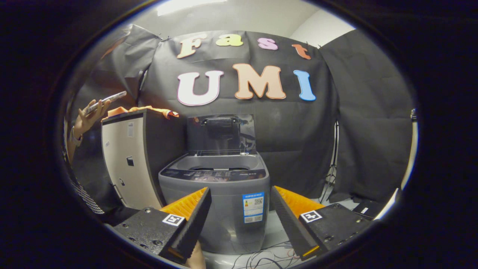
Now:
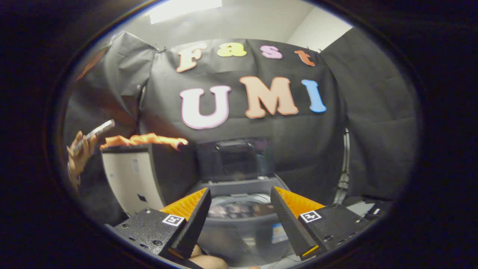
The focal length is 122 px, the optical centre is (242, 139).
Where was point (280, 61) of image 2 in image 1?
[275, 52]
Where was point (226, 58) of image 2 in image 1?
[223, 47]
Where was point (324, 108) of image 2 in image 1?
[313, 97]
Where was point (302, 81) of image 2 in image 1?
[294, 71]
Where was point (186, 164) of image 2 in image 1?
[174, 134]
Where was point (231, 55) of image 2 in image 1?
[228, 45]
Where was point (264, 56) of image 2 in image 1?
[259, 47]
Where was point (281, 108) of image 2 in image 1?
[269, 93]
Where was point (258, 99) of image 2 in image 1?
[247, 83]
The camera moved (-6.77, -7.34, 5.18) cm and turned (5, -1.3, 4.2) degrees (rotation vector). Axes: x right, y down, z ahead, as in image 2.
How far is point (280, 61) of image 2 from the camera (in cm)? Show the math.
In image 1: (275, 52)
Lens distortion: too large to triangulate
Depth: about 72.1 cm
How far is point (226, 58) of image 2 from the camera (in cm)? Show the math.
In image 1: (223, 47)
Lens distortion: too large to triangulate
Depth: about 67.7 cm
